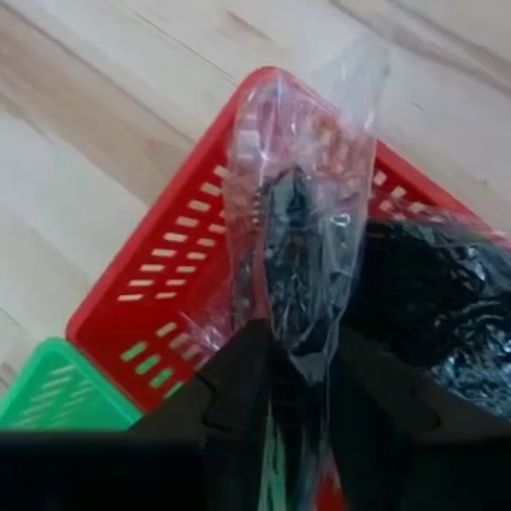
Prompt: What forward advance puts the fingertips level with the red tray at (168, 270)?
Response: ~6.1 cm

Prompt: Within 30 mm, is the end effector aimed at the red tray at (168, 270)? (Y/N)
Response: N

